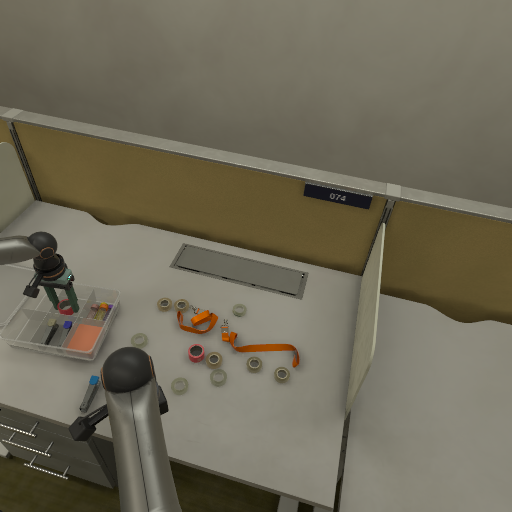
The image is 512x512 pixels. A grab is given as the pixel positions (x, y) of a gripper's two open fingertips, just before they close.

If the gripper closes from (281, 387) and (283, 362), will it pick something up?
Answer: Yes

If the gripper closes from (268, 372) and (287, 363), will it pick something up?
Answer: No

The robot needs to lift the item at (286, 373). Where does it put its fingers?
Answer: [[271, 372], [293, 377]]

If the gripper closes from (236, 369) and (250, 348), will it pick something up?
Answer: No

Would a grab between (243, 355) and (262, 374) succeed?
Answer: Yes

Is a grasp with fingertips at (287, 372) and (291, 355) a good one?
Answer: No

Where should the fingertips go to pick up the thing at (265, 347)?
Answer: [[242, 357], [248, 342]]

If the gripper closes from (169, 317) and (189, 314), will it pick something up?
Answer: Yes

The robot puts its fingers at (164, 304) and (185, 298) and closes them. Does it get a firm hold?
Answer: No

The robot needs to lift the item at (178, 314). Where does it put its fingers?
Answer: [[168, 318], [190, 312]]

